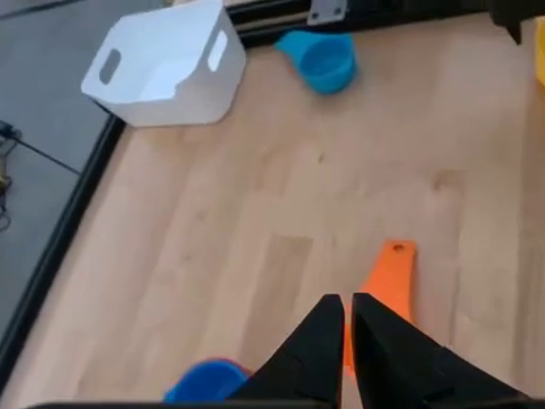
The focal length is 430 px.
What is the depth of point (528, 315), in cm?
32.3
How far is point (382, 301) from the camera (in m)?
0.34
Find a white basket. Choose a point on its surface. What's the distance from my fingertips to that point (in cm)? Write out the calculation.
Where the fingertips would meet: at (351, 313), depth ≈ 11.0 cm
White basket: at (164, 65), depth ≈ 62.7 cm
Forward = object depth - fingertip depth = 62.7 - 11.0 = 51.7 cm
Right of the fingertips ≈ -23.0 cm
Down from the fingertips ≈ -27.6 cm
Distance = √(forward² + right² + down²) = √(51.7² + (-23.0)² + (-27.6)²) = 63.0 cm
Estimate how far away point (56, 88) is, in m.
2.52
